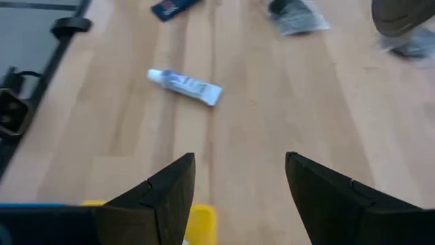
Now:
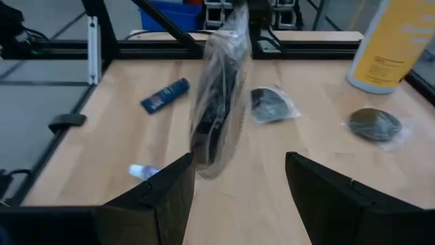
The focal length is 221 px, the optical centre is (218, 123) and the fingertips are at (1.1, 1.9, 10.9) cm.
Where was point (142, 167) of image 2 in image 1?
[161, 72]
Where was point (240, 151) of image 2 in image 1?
[264, 65]
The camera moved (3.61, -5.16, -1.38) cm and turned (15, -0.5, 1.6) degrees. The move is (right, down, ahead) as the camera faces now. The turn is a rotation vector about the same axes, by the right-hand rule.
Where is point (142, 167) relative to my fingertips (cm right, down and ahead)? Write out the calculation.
In image 1: (161, 72)
Lens distortion: small
Without the rotation = (161, 72) rotated by (-15, 0.5, -1.6) degrees = (164, 132)
Disparity in y = 132 - 167 = -35 px
Pixels from centre = 132 - 123 = 9 px
Depth = (focal length · move down - pixels from centre · move ahead) / disparity = (221 · (-5.16) - 9 · (-1.38)) / (-35) = (-1140.36 - (-12.42)) / (-35) = -1127.94 / (-35) = 32.2 cm
Right of the camera = (x - centre x) · depth / focal length = (142 - 218) · 32.2 / 221 = -11.1 cm
Down from the camera = (y - centre y) · depth / focal length = (167 - 123) · 32.2 / 221 = 6.4 cm
From the fingertips = (right, down, depth) - fingertips = (-11.1, 6.4, 32.2) - (1.1, 1.9, 10.9) = (-12.2, 4.5, 21.3) cm
Would closing now pinch that exact spot? no
